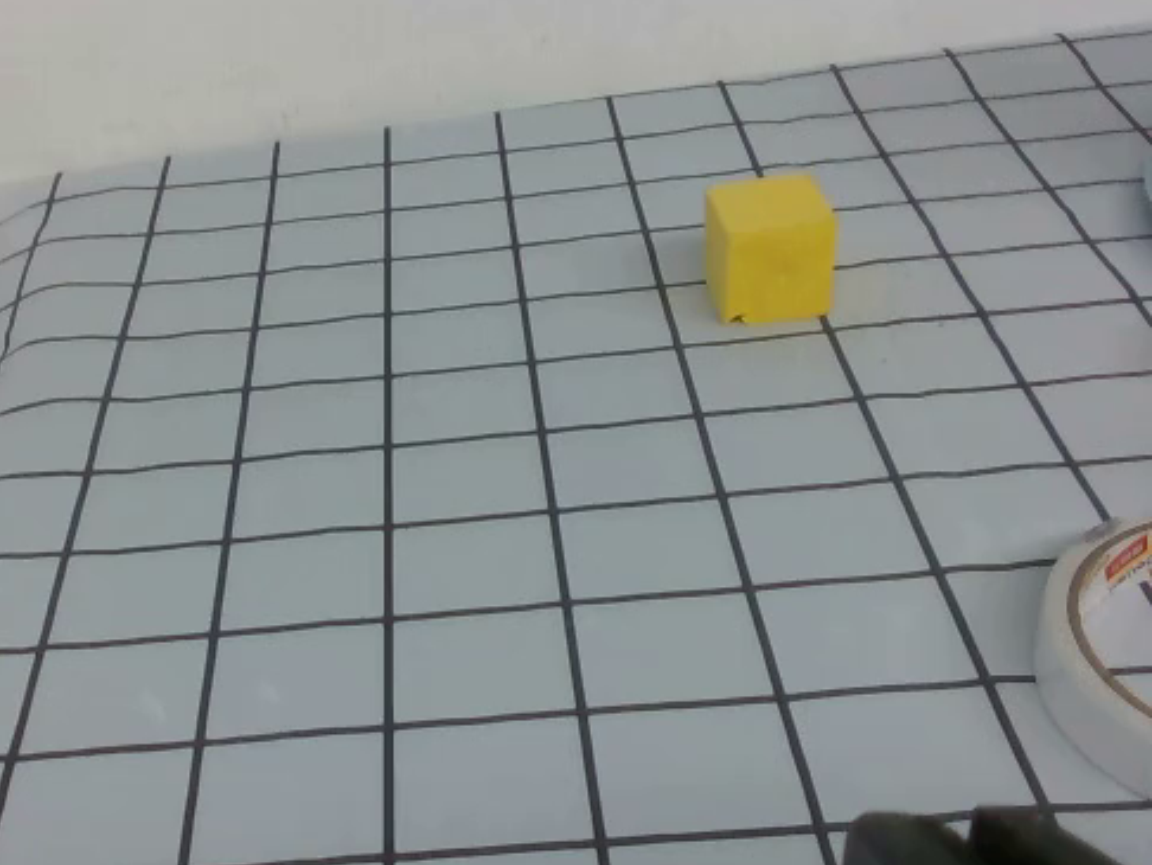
The physical width of the yellow cube comes out to 1.6 in.
Between the tape roll and the yellow cube, the one closer to the camera is the tape roll.
A string stretched from the tape roll near (x=1110, y=650) to the yellow cube near (x=766, y=247) would measure 7.0 in.
